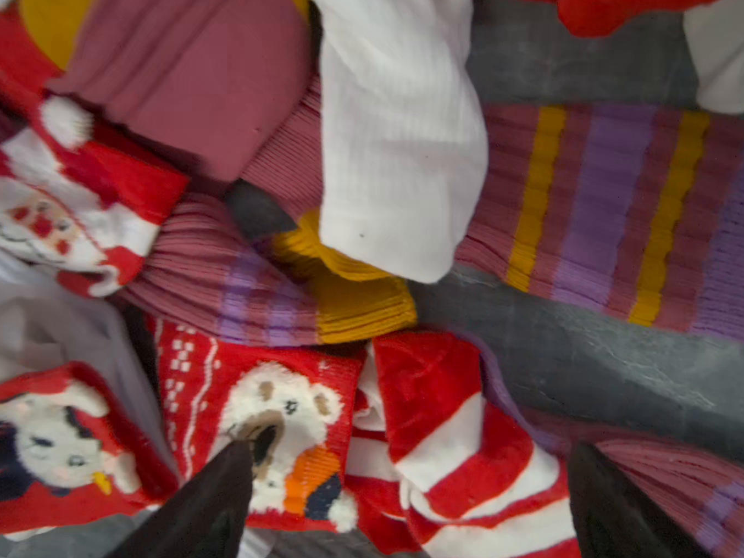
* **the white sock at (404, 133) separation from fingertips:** 9.8 cm
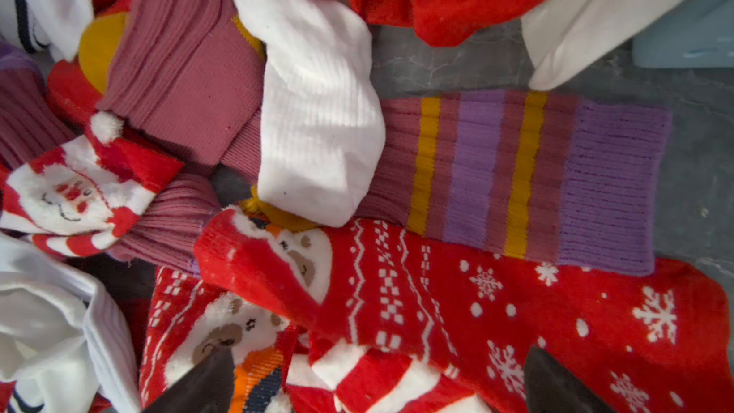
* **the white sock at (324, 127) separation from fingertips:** 10.2 cm
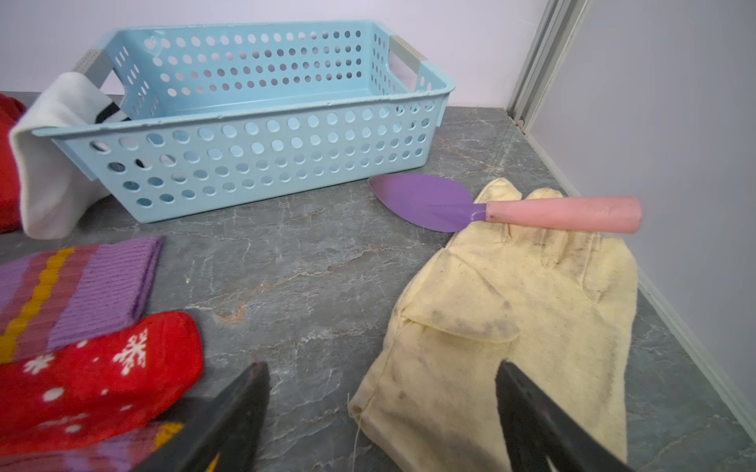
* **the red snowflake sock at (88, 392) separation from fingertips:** 16.2 cm
